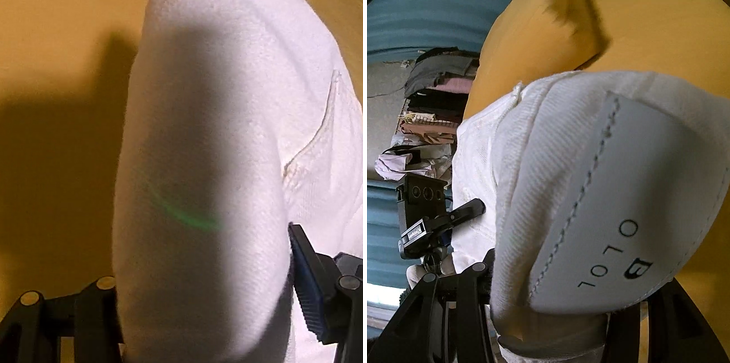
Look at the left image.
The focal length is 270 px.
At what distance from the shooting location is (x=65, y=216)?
0.712ft

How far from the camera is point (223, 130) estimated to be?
0.088m

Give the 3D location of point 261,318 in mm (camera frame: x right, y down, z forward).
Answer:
(23, 44, 76)

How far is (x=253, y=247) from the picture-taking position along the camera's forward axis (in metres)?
0.081

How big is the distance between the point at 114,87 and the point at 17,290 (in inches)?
7.94

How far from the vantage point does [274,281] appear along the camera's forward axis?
8.2 cm

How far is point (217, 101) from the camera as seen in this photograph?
9.0cm

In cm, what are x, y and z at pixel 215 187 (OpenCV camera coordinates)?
(1.0, 0.2, 8.4)

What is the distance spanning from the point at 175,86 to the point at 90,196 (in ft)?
0.540

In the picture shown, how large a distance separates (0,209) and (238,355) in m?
0.201

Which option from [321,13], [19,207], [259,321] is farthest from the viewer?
[321,13]

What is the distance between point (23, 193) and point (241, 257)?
190 mm

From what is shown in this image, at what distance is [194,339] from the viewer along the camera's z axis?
0.237ft

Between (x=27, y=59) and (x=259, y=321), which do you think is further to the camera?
(x=27, y=59)

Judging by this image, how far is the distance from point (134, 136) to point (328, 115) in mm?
135

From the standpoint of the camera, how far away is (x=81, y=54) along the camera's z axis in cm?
22.8

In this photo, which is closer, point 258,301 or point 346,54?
point 258,301

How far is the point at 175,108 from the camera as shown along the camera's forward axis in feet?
0.297

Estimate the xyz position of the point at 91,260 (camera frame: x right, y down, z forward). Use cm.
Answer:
(-7.9, 6.8, 22.3)

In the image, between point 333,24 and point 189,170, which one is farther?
point 333,24

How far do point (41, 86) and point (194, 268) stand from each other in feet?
0.690

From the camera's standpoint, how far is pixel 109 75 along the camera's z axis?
0.803 ft

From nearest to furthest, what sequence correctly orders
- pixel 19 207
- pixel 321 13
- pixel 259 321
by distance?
pixel 259 321, pixel 19 207, pixel 321 13
